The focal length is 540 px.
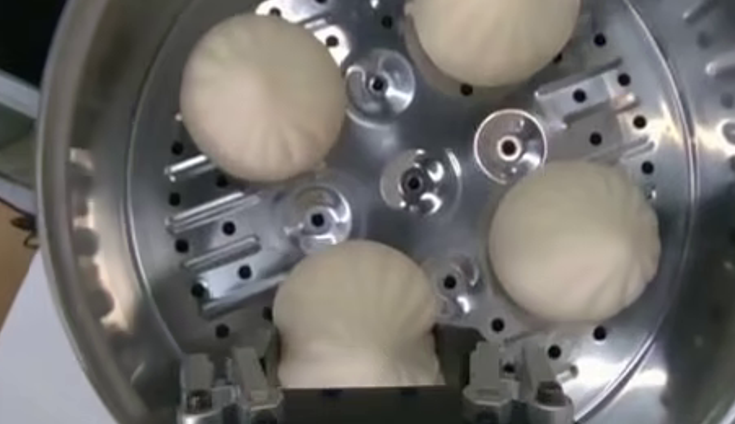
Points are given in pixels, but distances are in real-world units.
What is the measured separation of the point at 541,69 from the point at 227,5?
0.16m

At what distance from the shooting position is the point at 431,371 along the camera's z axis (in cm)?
23.0

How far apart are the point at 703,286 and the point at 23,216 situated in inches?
43.94

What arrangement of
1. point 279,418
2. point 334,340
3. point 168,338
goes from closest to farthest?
point 279,418
point 334,340
point 168,338

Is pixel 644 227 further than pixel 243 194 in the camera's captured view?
No

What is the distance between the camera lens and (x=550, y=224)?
232 mm

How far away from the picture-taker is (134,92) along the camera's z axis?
0.814 feet

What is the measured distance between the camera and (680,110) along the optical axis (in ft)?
0.86

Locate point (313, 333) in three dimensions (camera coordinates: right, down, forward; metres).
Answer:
(-0.023, 0.051, 0.223)

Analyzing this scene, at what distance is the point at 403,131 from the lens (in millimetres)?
268

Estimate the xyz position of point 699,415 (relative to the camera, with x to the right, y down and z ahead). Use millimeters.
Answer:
(134, 82, 218)

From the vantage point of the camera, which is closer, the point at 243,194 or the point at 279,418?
the point at 279,418

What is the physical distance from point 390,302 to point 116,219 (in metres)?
0.13

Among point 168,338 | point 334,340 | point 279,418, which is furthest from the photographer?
point 168,338

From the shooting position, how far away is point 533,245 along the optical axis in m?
0.23

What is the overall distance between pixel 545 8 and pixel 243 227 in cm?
16.7

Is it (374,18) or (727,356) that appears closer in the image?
(727,356)

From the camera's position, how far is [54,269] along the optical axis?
0.608 feet

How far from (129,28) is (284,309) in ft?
0.45

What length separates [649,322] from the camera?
10.36 inches

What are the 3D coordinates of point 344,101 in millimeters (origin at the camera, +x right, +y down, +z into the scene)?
(-11, -49, 243)

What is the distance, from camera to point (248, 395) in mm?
153

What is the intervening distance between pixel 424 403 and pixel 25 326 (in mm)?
371
